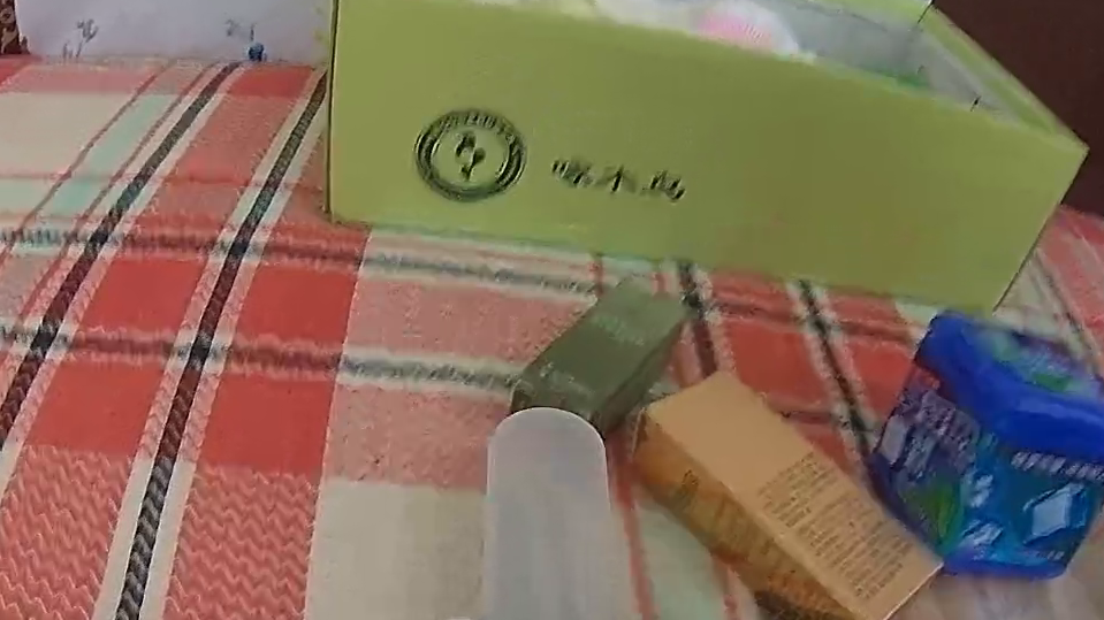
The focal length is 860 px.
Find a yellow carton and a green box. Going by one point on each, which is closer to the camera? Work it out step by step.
Yellow carton: at (821, 551), depth ~ 19.5 cm
Green box: at (495, 120), depth ~ 25.9 cm
Depths: 19.5 < 25.9
Closer: yellow carton
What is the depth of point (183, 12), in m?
0.37
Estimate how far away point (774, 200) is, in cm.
28.8
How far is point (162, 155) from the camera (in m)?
0.30
